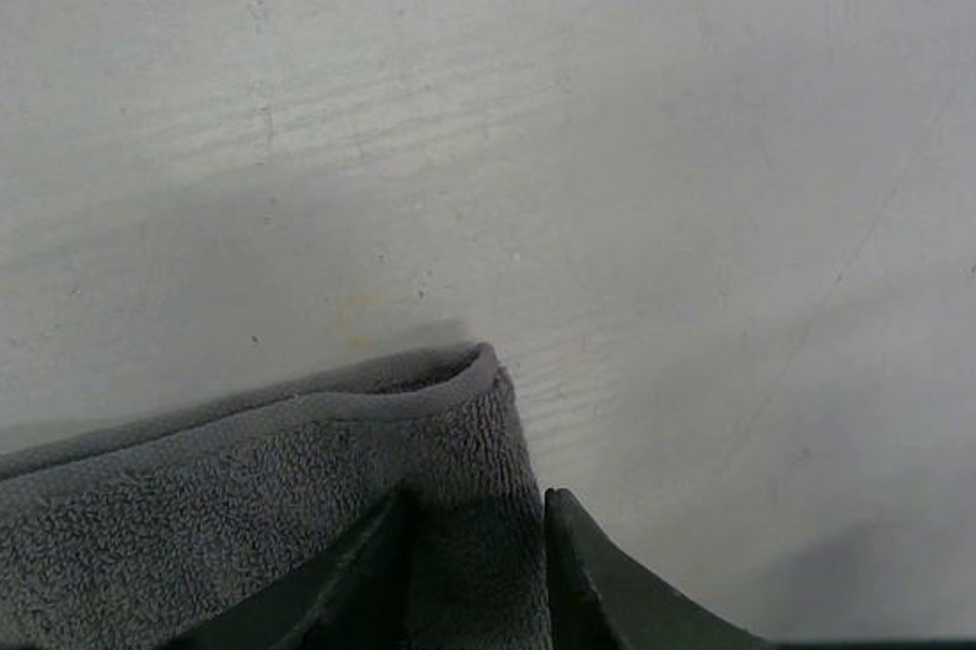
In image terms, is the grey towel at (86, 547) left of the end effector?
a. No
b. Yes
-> b
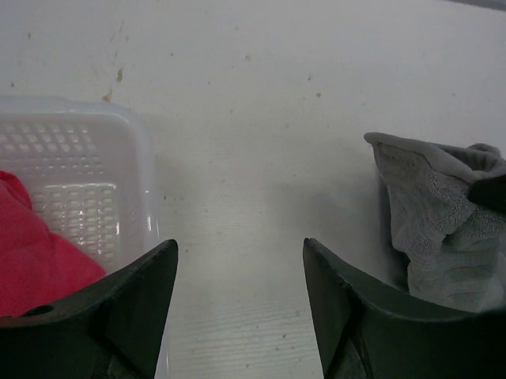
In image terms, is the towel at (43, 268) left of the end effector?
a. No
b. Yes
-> b
